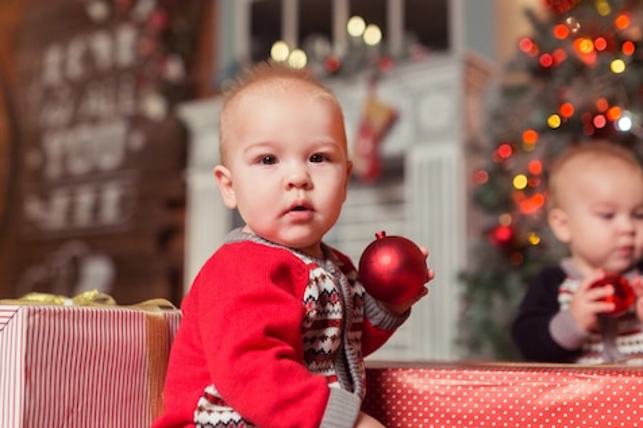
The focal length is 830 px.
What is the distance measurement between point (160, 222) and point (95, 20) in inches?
54.5

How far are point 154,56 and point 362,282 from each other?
12.3 feet

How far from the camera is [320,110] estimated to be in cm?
100

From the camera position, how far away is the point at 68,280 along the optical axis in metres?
4.86

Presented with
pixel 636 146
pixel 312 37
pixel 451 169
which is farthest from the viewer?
pixel 312 37

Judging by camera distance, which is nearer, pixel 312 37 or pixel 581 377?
pixel 581 377

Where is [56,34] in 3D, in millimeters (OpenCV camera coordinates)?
(-1676, -1134, 5175)

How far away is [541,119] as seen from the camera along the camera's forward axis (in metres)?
2.58

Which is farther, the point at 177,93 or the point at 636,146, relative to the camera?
the point at 177,93

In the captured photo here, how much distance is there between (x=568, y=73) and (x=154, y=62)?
2.66 m

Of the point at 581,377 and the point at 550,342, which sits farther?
the point at 550,342

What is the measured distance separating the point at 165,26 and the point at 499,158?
2.47m

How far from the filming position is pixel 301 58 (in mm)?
3887

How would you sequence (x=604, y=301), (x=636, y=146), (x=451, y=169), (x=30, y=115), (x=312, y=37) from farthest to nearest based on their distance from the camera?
1. (x=30, y=115)
2. (x=312, y=37)
3. (x=451, y=169)
4. (x=636, y=146)
5. (x=604, y=301)

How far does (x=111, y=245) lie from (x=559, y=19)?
2.88 meters

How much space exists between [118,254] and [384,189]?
5.64 feet

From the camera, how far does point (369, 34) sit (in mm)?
3793

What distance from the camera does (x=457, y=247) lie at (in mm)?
3238

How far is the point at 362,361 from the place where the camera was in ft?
3.58

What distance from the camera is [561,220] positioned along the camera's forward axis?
5.61 ft

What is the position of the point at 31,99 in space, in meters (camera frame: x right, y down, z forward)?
(-1.85, -0.73, 5.24)

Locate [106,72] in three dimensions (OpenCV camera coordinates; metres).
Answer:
(-1.26, -0.83, 4.82)

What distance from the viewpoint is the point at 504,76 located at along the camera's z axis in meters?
3.47
